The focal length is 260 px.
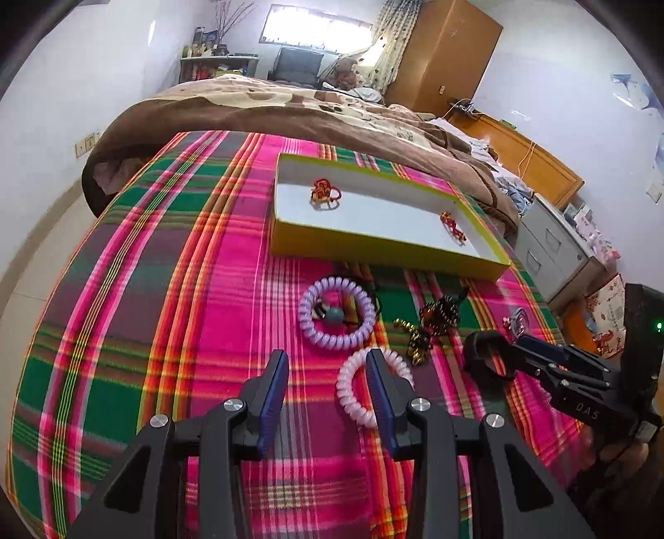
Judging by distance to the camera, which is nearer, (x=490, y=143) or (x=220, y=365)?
(x=220, y=365)

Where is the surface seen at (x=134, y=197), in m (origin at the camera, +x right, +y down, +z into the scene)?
(-0.206, -0.098, 0.198)

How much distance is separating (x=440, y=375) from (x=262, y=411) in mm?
144

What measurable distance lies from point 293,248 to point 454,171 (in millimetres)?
916

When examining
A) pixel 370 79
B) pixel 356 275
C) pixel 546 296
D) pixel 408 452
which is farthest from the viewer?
pixel 370 79

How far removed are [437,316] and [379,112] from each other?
143.2cm

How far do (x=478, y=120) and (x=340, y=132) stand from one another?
1709mm

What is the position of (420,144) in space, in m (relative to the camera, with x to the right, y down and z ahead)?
(0.442, -0.705, 1.034)

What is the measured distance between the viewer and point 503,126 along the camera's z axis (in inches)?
50.32

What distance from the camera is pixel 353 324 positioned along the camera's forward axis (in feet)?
0.59

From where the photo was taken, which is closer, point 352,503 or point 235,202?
point 352,503

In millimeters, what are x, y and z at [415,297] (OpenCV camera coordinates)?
(76, 7, 218)

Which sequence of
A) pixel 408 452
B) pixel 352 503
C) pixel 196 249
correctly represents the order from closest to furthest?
pixel 408 452 → pixel 352 503 → pixel 196 249

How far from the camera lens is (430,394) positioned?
159 millimetres

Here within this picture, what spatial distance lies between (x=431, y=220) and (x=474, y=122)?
2112 millimetres

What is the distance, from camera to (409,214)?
0.32 m

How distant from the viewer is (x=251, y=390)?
0.09m

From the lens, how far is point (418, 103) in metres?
1.72

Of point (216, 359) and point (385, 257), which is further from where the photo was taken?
point (385, 257)

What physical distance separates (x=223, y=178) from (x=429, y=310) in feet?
0.86

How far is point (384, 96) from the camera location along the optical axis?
222.4 cm

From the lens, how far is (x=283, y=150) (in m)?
0.35

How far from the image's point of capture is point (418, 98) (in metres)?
1.68
